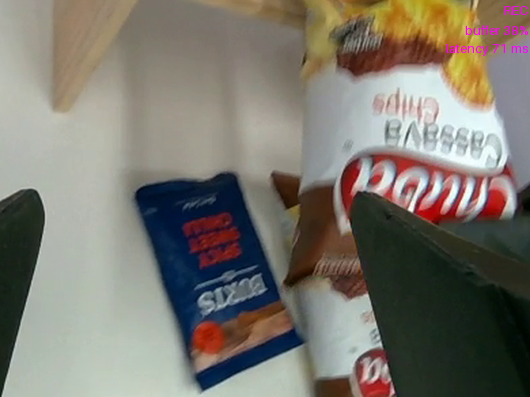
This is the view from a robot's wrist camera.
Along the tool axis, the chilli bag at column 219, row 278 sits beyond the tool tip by 146 millimeters.
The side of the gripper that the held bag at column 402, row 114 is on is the right.
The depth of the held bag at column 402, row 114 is 338 millimeters.
